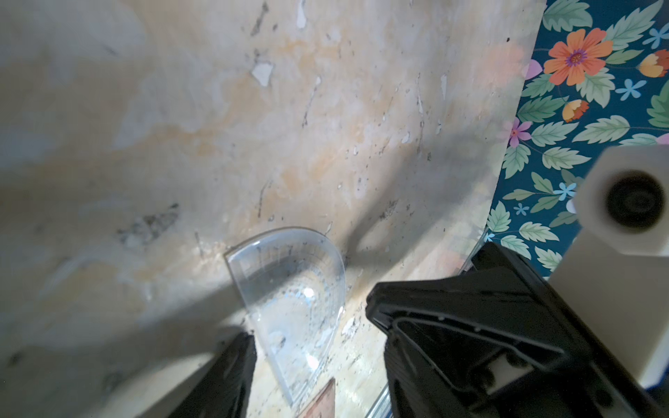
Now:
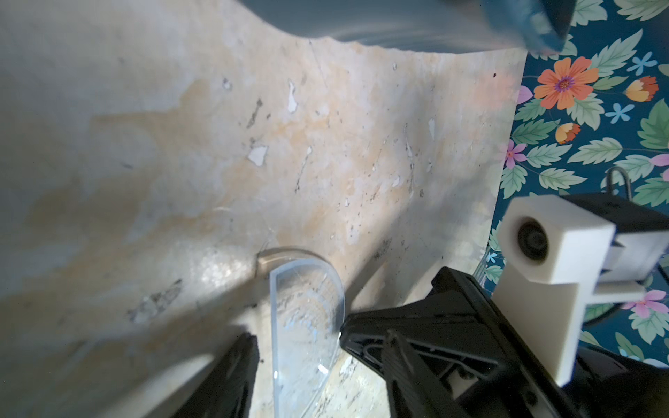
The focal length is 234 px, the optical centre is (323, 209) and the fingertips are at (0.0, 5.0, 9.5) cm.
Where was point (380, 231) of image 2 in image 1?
[387, 190]
